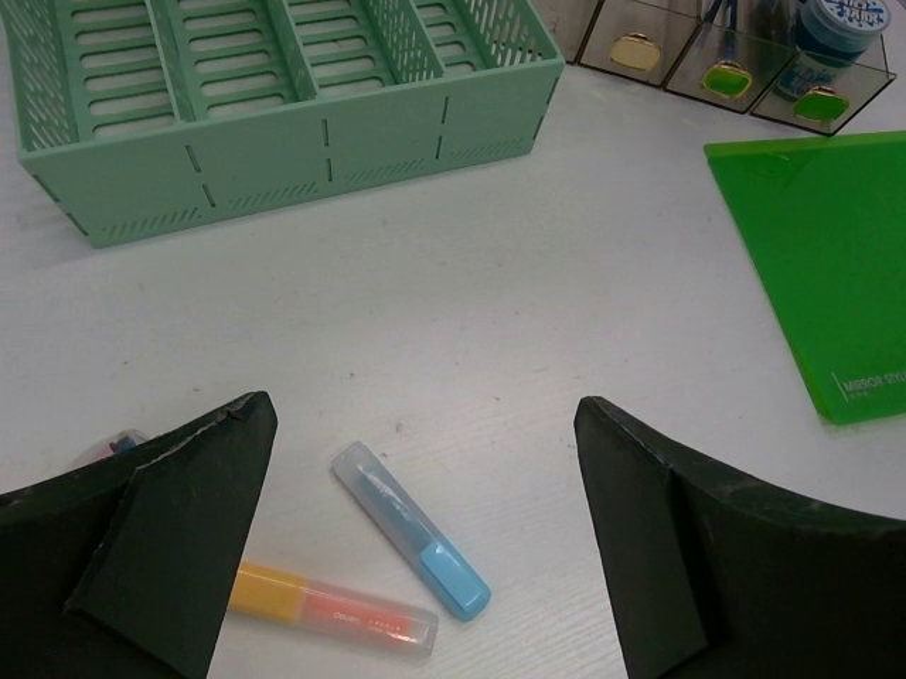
[request] Is the pixel column number of the orange highlighter at 290,600 lower than that of the image's centre column?
Options: no | yes
[reply] yes
[request] Is the orange highlighter at 290,600's pixel column index in the image lower than the blue highlighter at 429,552's?
Options: yes | no
[reply] yes
